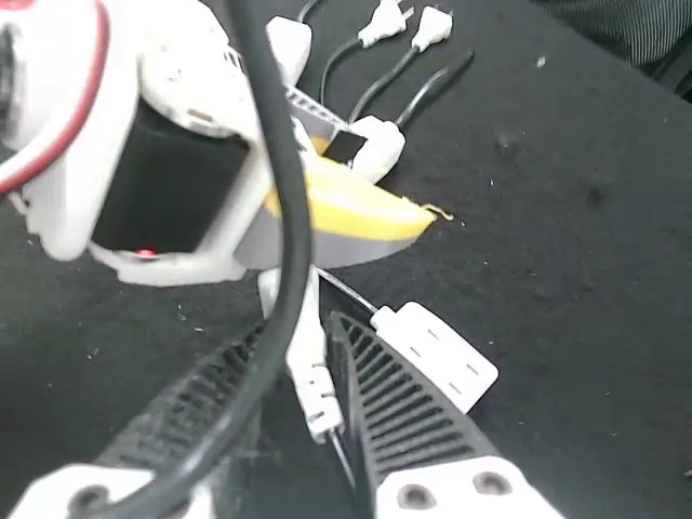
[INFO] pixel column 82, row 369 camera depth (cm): 21
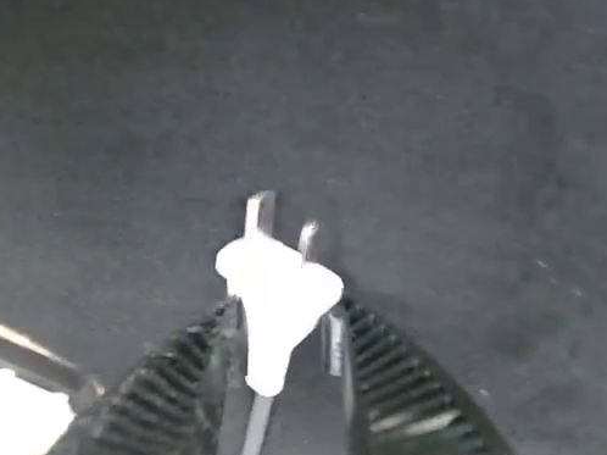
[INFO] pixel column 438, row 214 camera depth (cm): 11
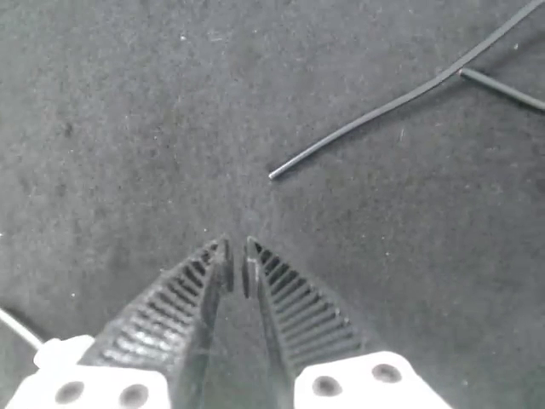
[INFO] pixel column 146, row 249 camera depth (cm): 16
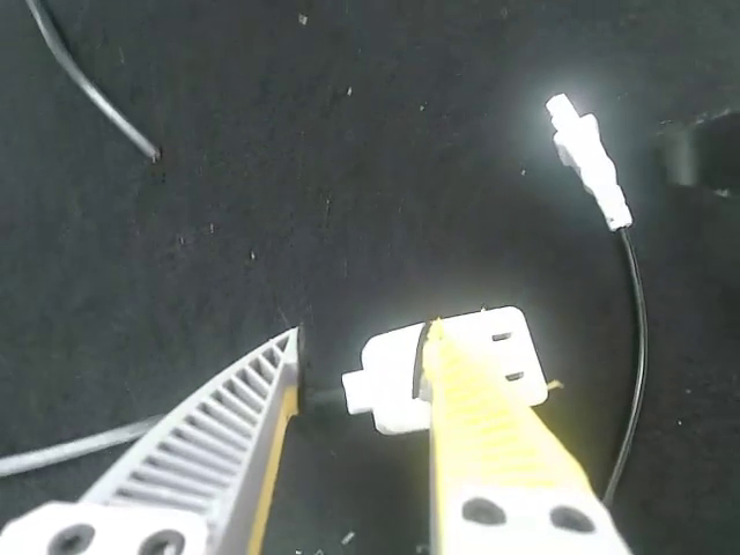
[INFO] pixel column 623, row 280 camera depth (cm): 19
